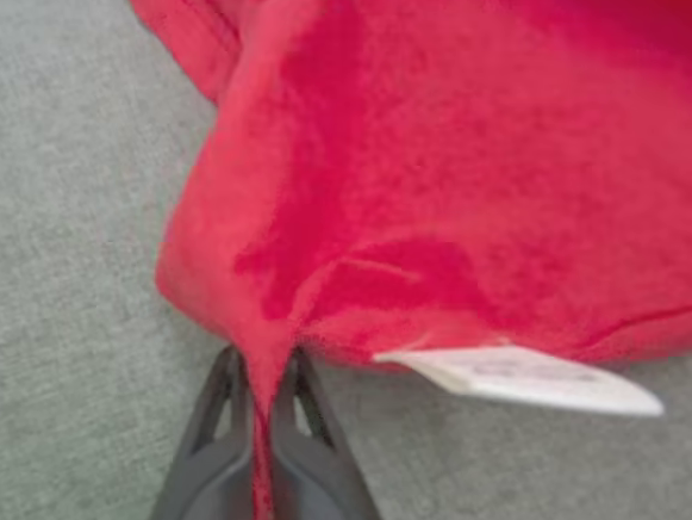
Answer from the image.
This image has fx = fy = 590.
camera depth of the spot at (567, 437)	0.118 meters
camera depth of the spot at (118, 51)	0.155 meters
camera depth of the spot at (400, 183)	0.136 meters
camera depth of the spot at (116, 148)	0.136 meters
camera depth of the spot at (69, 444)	0.101 meters
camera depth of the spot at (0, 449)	0.098 meters
